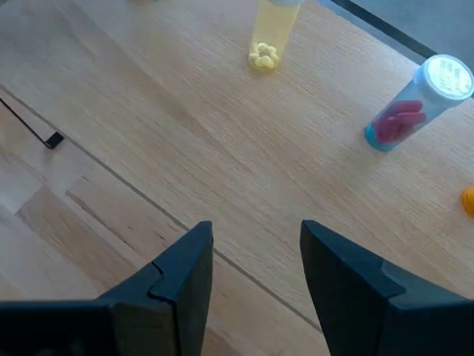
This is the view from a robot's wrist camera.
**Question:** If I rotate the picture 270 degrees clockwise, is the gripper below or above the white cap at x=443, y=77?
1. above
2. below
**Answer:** 2

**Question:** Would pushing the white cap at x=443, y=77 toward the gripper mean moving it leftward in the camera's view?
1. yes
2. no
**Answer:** 1

